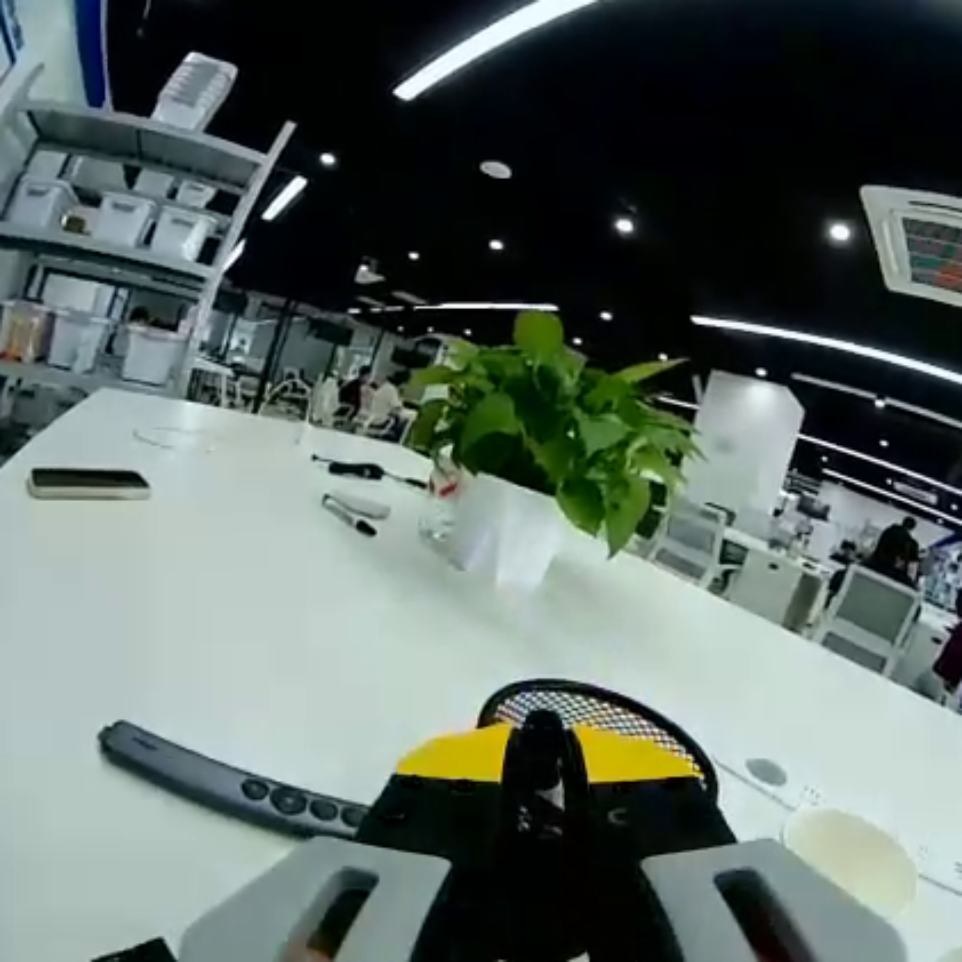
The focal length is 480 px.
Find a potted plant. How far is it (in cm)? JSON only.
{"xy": [551, 435], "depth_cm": 51.7}
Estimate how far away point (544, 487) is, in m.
0.562
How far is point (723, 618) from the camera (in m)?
0.788
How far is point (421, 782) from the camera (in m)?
0.077
